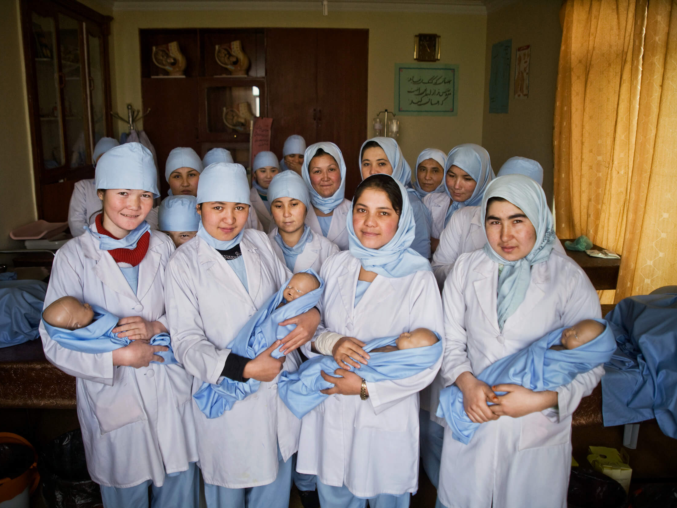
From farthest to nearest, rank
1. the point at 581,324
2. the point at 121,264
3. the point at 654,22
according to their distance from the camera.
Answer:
the point at 654,22 > the point at 121,264 > the point at 581,324

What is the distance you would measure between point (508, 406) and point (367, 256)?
27.4 inches

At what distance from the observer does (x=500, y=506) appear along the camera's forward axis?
1.88m

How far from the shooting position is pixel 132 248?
6.78ft

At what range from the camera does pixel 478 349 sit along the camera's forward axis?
1.93 m

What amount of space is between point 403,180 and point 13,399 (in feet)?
7.67

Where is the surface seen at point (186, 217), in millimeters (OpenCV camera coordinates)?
(-726, -173, 2548)

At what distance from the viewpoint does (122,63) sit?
6.29 meters

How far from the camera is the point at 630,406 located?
7.36ft

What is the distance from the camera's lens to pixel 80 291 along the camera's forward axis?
200 centimetres

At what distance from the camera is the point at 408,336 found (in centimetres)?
180

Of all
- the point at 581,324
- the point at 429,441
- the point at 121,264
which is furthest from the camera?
the point at 429,441

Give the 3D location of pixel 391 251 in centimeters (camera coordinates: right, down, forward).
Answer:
(19, -1, 196)

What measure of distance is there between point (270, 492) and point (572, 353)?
1300mm

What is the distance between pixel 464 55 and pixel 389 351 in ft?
18.3

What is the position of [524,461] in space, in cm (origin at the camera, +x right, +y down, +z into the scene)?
(64, 71, 185)

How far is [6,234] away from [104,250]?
7.96ft

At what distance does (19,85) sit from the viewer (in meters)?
4.10

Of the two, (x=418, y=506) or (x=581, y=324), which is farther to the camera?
(x=418, y=506)

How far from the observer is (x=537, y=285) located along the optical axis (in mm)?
1865

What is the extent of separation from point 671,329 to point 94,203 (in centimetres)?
375

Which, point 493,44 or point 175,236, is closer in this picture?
point 175,236

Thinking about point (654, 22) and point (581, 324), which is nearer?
point (581, 324)
